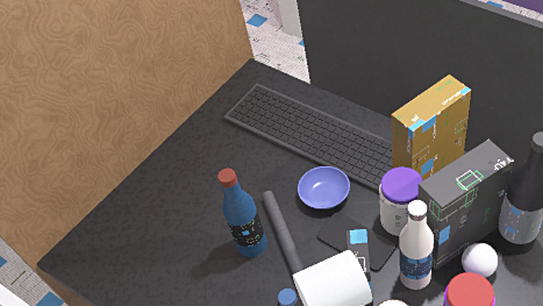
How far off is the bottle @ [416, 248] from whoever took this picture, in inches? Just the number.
41.0
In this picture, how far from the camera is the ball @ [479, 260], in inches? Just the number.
43.2
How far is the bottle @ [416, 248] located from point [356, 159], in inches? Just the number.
13.8
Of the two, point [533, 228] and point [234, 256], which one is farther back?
point [234, 256]
